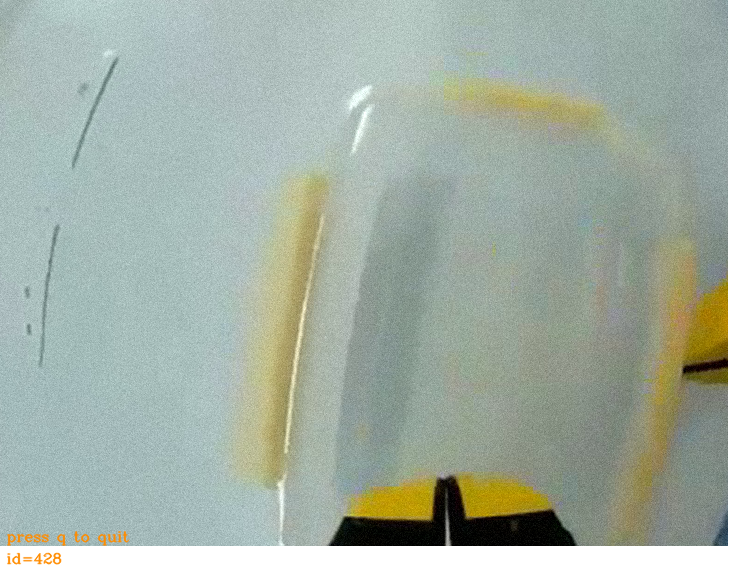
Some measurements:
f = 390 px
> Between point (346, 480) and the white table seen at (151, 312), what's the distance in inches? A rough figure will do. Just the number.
6
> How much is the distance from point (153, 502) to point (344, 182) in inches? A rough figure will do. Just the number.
10
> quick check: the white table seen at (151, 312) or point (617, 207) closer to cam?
point (617, 207)
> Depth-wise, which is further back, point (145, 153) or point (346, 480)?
point (145, 153)
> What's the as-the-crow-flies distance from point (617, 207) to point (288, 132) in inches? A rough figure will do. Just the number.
8
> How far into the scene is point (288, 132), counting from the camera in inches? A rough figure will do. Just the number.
9
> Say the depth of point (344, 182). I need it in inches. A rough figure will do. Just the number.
8
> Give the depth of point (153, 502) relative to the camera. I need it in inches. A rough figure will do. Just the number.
9
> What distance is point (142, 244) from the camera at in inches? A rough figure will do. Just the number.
10
